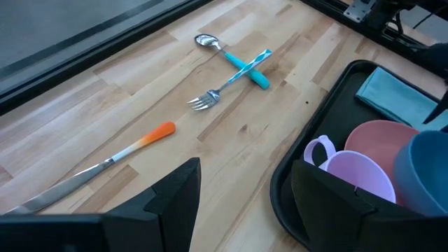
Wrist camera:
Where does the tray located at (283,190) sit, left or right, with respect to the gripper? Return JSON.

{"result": "right"}

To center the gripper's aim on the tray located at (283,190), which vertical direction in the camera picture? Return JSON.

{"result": "down"}

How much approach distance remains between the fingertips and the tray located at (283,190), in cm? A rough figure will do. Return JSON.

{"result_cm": 19}

